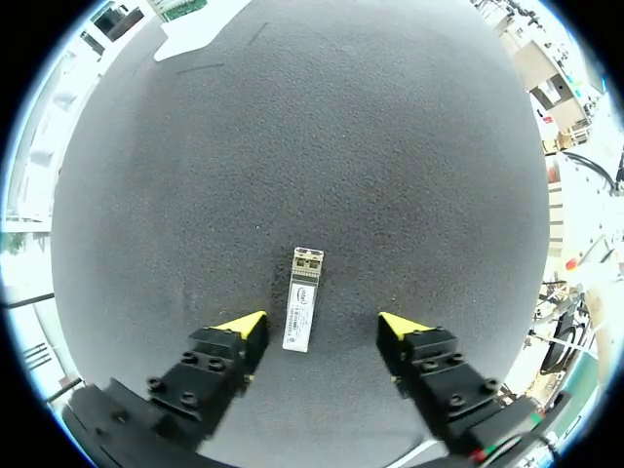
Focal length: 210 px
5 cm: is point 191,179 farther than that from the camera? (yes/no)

Yes.

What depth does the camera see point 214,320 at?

10.6 cm.

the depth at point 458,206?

11.1 cm.

